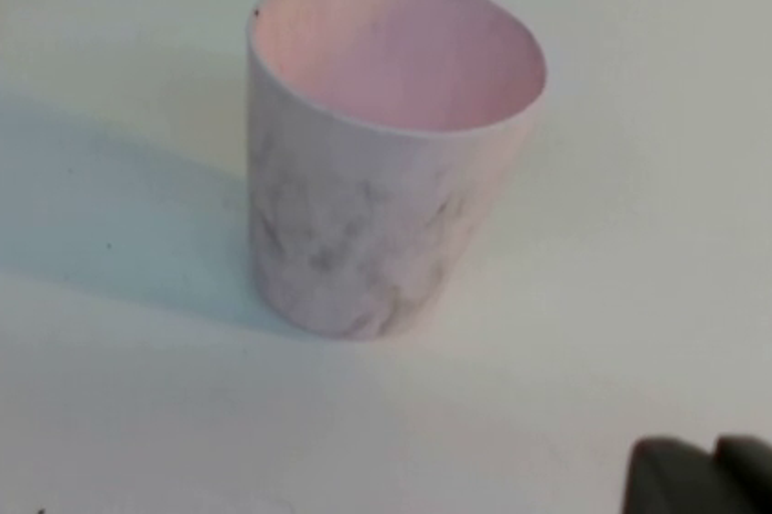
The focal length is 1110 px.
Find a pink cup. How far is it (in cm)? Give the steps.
Position in the image: (386, 147)
Endpoints: (247, 153), (514, 153)
Size in pixels = 514 − 247 = 267 px
True size ≈ 6.6 cm
Distance from the camera = focal length × true size ÷ size in pixels = 1110 × 6.6 ÷ 267 = 27.4 cm
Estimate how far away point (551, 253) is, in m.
0.353
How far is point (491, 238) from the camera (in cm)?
35.4
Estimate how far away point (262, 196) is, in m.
0.288
